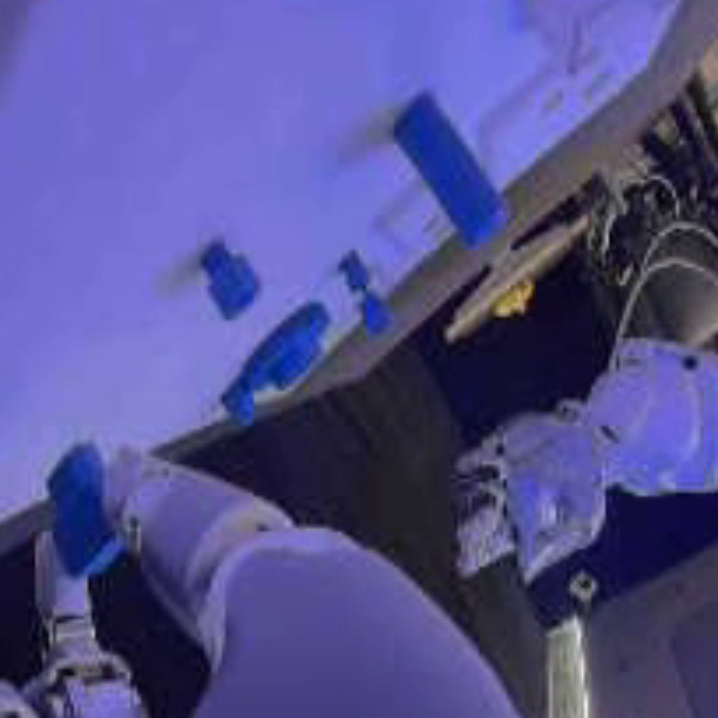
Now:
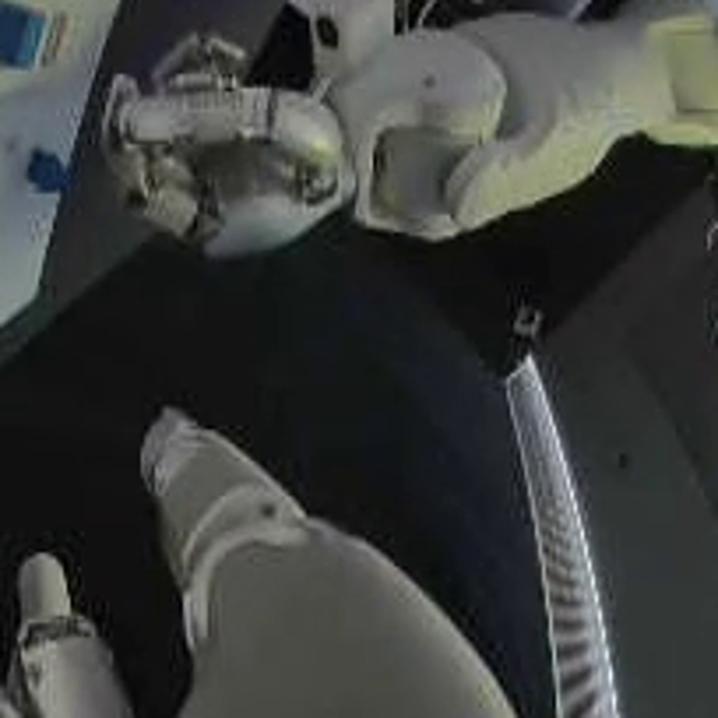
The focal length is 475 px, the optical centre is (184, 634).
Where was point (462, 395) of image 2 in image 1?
[513, 634]
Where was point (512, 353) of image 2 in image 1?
[560, 611]
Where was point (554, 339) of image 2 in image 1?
[603, 611]
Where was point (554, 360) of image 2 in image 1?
[600, 632]
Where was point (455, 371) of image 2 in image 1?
[511, 609]
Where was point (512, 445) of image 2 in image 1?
[543, 696]
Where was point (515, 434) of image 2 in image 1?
[548, 687]
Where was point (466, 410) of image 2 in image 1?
[513, 648]
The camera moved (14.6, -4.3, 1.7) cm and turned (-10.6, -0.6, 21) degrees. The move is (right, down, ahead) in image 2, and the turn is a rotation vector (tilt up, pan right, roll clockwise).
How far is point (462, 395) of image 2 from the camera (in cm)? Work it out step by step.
Same point in image 1: (513, 634)
Lens distortion: too large to triangulate
Depth ≈ 165.3 cm
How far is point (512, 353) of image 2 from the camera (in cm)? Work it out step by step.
Same point in image 1: (560, 611)
Lens distortion: too large to triangulate
Depth ≈ 204.1 cm
